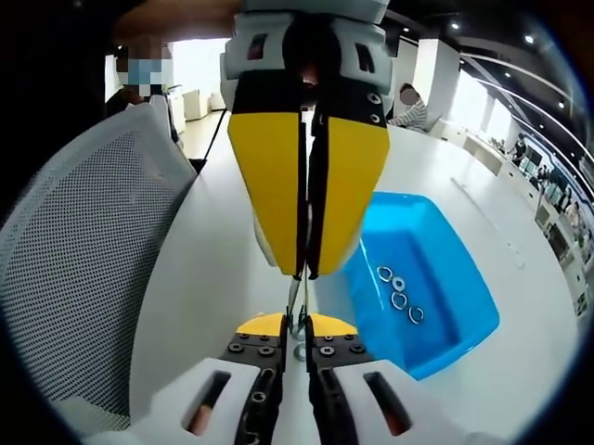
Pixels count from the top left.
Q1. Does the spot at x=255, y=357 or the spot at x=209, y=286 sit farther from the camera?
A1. spot at x=209, y=286

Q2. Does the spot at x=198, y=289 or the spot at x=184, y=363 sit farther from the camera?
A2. spot at x=198, y=289

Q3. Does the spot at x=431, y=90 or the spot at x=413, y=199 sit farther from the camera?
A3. spot at x=431, y=90

